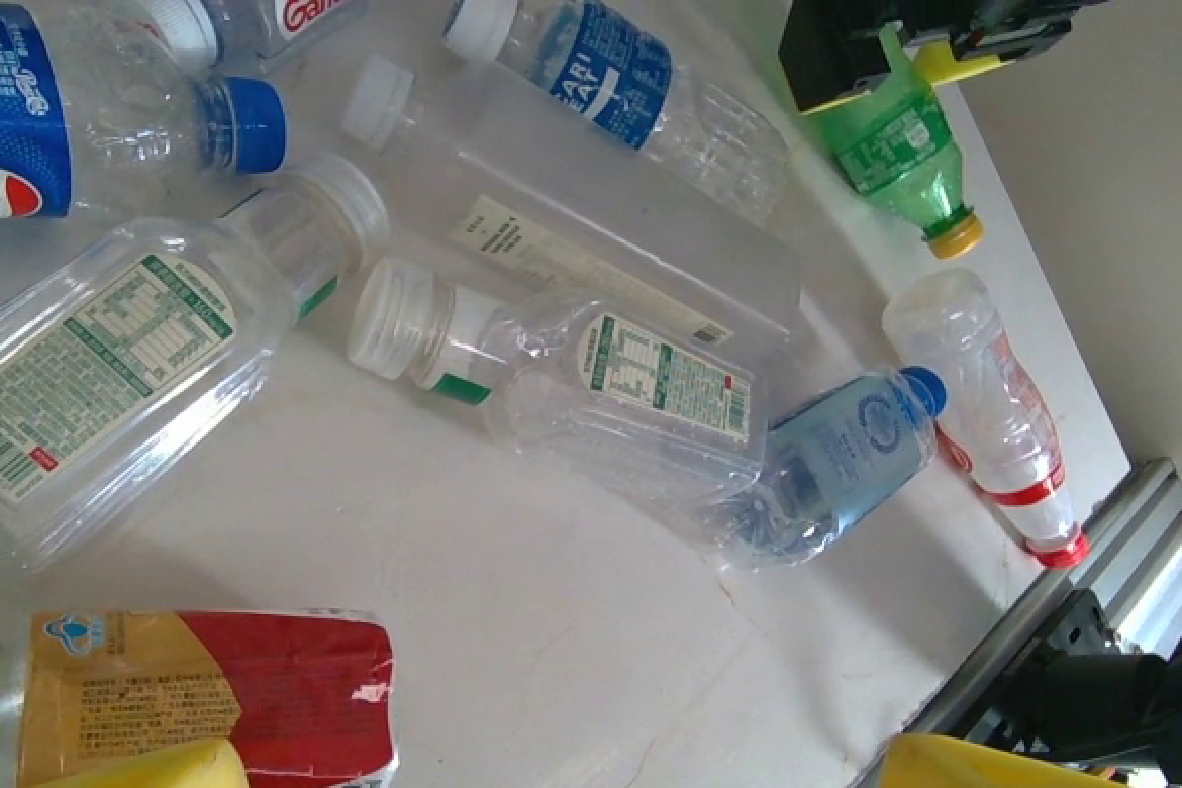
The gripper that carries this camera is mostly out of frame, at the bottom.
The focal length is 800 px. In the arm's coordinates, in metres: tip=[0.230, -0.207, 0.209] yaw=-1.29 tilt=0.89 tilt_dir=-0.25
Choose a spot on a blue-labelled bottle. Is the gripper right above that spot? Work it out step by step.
Blue-labelled bottle: pixel (51, 110)
Spot straight below the gripper: (289, 747)
Gap right in the image ≈ -0.077 m
Gap up in the image ≈ 0.166 m
Image right, in the arm's axes = (cos(yaw), sin(yaw)) = (cos(-1.29), sin(-1.29)) = (0.277, -0.961)
Image up, in the arm's axes = (-sin(yaw), cos(yaw)) = (0.961, 0.277)
Move = gap right · image right + gap up · image up = -0.077 · (0.277, -0.961) + 0.166 · (0.961, 0.277) = (0.138, 0.120) m
Target = tip + move = (0.230, -0.207) + (0.138, 0.120) = (0.368, -0.087) m
Distance to move = √(0.138² + 0.120²) = 0.183 m
Lined up (within 0.02 m)? 0.183 ≥ 0.02, so no
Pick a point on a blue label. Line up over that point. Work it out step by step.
Blue label: pixel (617, 75)
Spot straight below the gripper: (289, 747)
Gap right in the image ≈ 0.107 m
Gap up in the image ≈ 0.255 m
Image right, in the arm's axes = (cos(yaw), sin(yaw)) = (cos(-1.29), sin(-1.29)) = (0.277, -0.961)
Image up, in the arm's axes = (-sin(yaw), cos(yaw)) = (0.961, 0.277)
Move = gap right · image right + gap up · image up = 0.107 · (0.277, -0.961) + 0.255 · (0.961, 0.277) = (0.275, -0.032) m
Target = tip + move = (0.230, -0.207) + (0.275, -0.032) = (0.505, -0.239) m
Distance to move = √(0.275² + (-0.032)²) = 0.277 m
Lined up to begin with (within 0.02 m)? 0.277 ≥ 0.02, so no
